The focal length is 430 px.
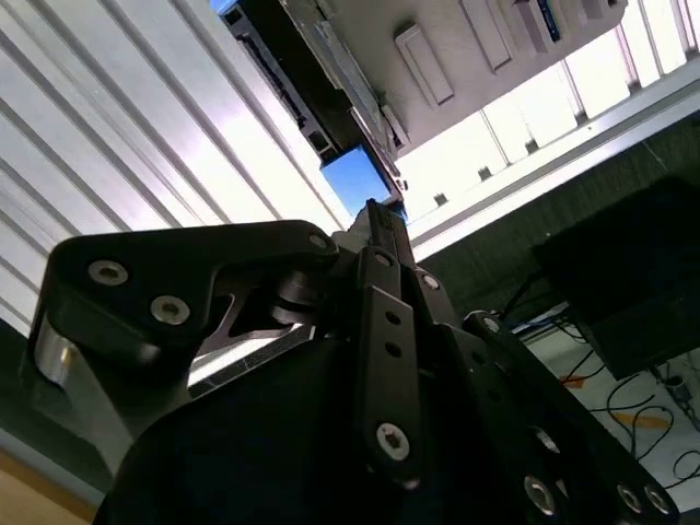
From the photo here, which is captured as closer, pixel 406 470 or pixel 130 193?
pixel 406 470

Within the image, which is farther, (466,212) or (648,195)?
(648,195)

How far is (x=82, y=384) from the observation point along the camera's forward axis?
0.072 meters

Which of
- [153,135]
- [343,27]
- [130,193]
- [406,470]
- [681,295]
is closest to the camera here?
[406,470]

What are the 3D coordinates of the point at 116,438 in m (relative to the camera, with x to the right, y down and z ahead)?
(-0.036, 0.028, 0.066)

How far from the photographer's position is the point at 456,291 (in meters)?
1.347

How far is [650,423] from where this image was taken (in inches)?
56.01

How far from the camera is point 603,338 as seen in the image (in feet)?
3.214

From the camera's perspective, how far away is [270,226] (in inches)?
4.28

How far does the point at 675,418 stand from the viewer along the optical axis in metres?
1.414

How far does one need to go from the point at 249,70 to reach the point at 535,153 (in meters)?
0.223

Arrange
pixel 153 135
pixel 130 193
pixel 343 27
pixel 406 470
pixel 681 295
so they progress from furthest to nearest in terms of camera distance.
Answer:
pixel 681 295 > pixel 130 193 > pixel 153 135 > pixel 343 27 > pixel 406 470

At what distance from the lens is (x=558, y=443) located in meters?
0.091

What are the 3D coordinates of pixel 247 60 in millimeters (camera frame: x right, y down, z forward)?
(-71, -141, 304)

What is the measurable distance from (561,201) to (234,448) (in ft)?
4.238

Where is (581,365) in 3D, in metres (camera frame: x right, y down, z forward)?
(0.700, 0.319, 1.292)

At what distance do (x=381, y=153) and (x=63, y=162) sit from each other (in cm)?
28.9

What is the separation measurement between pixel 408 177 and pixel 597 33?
158 mm

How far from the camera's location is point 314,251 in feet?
0.357

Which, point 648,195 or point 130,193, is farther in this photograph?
point 648,195

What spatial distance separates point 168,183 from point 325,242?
0.279 metres

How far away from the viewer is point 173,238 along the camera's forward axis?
0.291 feet
